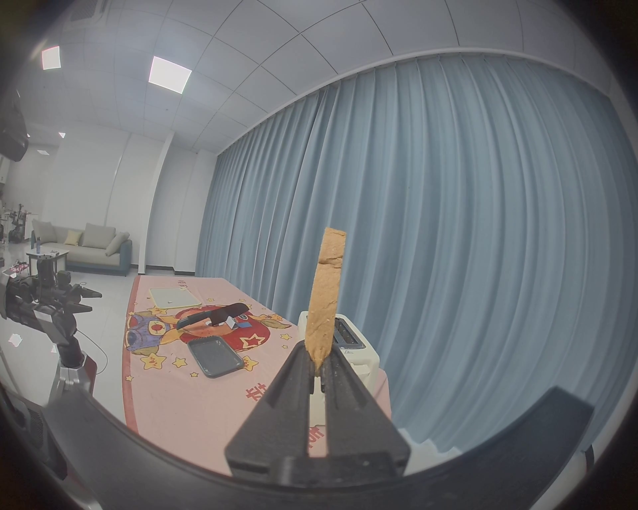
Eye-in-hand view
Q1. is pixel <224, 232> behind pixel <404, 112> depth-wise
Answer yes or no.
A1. Yes.

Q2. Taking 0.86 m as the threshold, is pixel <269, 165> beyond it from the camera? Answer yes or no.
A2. Yes.

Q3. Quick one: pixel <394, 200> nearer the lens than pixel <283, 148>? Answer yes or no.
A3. Yes.

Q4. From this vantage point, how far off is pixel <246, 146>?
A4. 2.40 m.

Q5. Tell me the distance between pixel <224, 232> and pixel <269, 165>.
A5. 1.27 m.

